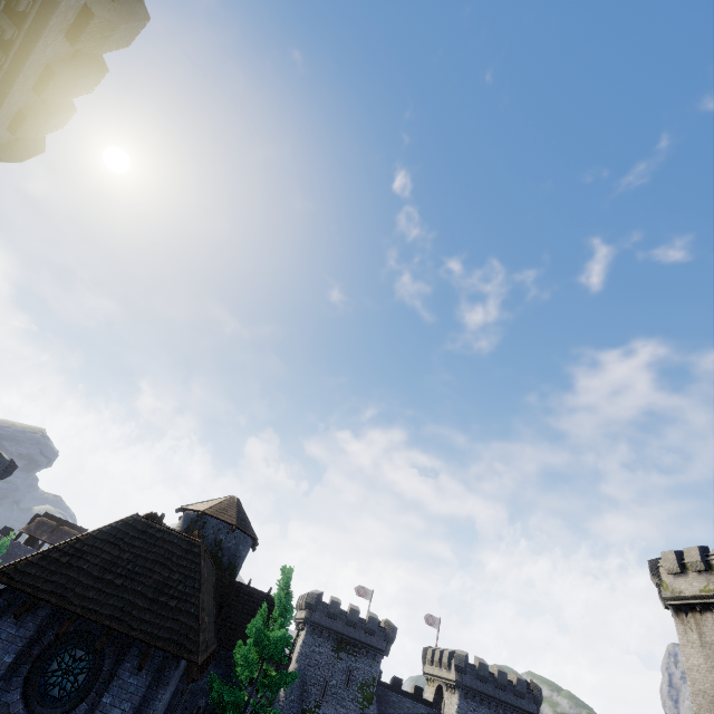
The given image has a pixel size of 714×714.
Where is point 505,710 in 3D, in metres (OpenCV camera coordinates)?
(17.90, 42.44, 42.91)

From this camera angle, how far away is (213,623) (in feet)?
61.2

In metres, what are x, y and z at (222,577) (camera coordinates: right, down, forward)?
(-8.72, 14.29, 23.16)

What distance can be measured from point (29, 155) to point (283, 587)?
20.8 metres

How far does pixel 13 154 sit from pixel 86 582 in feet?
51.5

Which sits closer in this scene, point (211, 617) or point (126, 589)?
point (126, 589)

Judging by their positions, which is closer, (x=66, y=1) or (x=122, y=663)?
(x=66, y=1)

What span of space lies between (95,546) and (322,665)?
4056 centimetres

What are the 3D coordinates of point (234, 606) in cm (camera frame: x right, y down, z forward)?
(-770, 1573, 2252)

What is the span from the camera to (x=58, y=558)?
12156 millimetres

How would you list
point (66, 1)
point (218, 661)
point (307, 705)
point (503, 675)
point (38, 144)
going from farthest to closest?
point (503, 675)
point (307, 705)
point (218, 661)
point (38, 144)
point (66, 1)

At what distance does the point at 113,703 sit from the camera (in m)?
10.4

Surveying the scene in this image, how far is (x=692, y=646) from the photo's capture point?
29250 mm

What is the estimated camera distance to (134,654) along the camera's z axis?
11.0 metres

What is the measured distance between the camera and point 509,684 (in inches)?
1737

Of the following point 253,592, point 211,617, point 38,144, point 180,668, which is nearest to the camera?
point 180,668

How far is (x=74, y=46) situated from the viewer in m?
9.41

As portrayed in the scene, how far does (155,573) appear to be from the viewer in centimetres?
1291

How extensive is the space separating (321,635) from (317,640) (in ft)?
2.36

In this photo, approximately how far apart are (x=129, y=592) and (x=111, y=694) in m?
2.54

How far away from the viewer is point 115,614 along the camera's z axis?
11.4 metres

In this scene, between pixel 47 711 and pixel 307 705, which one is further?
pixel 307 705

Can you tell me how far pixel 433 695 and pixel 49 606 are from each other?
55.3m
